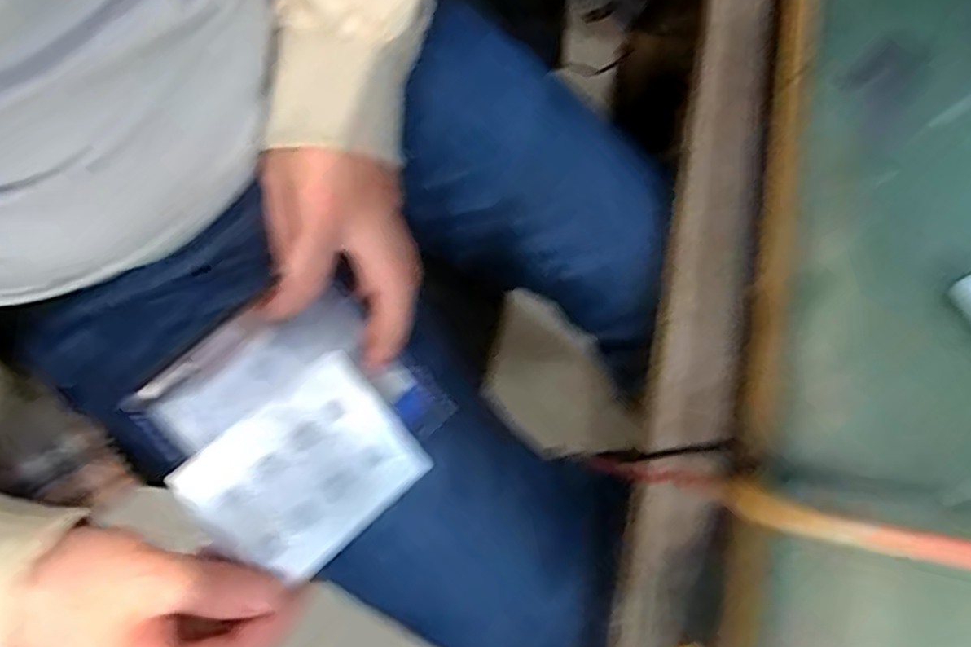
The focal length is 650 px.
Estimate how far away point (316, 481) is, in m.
0.33
